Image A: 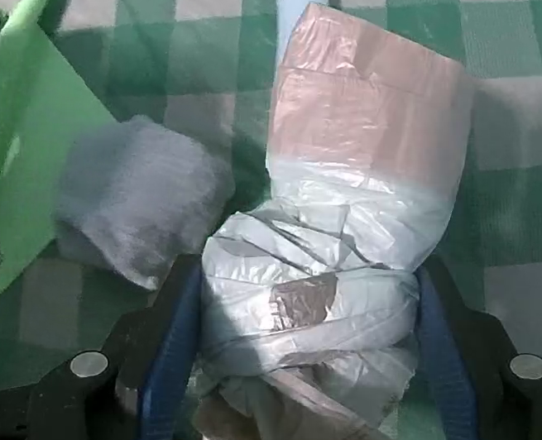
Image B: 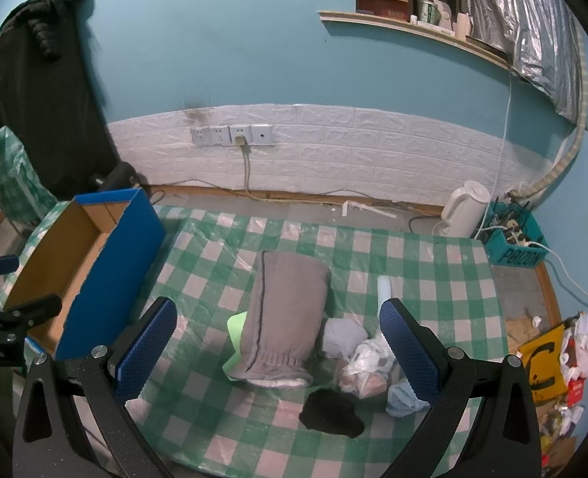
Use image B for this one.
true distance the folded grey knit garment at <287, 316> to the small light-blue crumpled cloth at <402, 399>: 16.9 cm
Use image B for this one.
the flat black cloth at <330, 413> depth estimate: 20.0 cm
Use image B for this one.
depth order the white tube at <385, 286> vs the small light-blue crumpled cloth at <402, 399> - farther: the white tube
